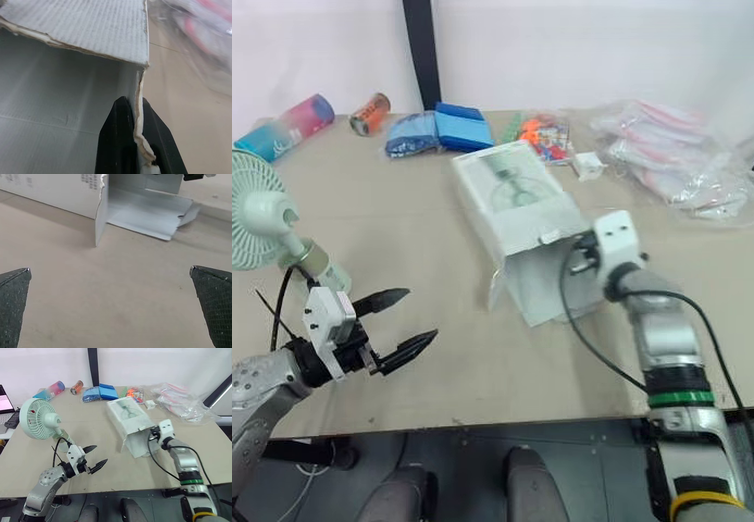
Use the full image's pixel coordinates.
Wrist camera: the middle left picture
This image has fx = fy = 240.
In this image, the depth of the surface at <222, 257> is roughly 28.5 centimeters.
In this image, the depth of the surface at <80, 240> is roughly 28.1 centimeters.
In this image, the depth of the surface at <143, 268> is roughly 25.2 centimeters.
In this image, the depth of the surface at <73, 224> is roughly 31.0 centimeters.
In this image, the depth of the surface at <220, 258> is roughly 28.2 centimeters.
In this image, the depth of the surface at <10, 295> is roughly 7.7 centimeters.
